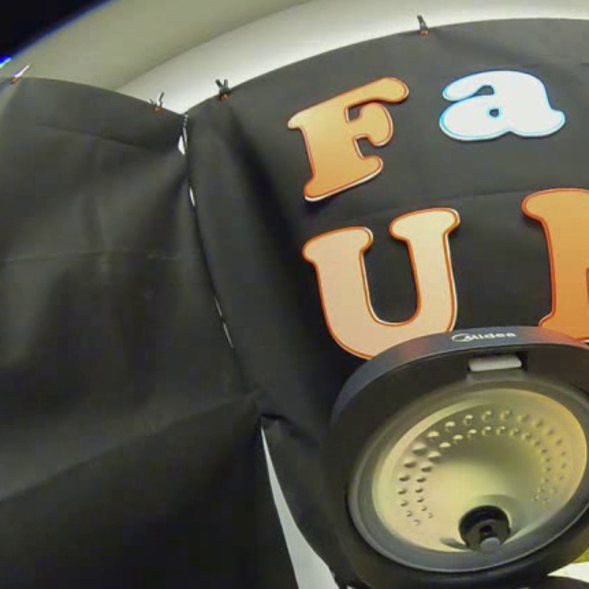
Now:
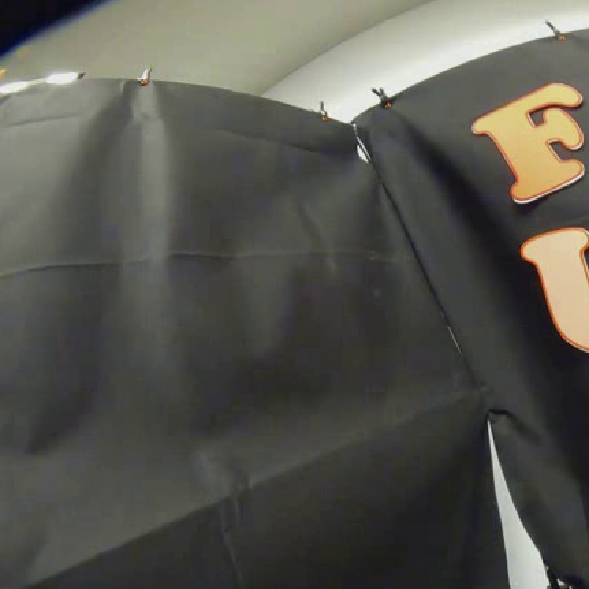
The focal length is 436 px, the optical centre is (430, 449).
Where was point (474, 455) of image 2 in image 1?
[245, 463]
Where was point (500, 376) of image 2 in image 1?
[271, 380]
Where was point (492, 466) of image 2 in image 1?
[268, 473]
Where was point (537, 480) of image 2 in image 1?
[315, 486]
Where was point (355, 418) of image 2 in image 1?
[106, 428]
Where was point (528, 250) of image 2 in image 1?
[309, 250]
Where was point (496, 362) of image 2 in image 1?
[268, 366]
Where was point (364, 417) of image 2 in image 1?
[115, 427]
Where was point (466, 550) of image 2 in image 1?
[240, 561]
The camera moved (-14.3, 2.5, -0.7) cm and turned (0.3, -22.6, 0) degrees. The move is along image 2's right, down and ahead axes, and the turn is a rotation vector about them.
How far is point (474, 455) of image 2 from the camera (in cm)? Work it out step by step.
Match in image 1: (245, 463)
Lens distortion: too large to triangulate
Depth ≈ 103.6 cm
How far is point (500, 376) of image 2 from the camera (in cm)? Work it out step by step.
Match in image 1: (271, 380)
Lens distortion: too large to triangulate
Depth ≈ 103.5 cm
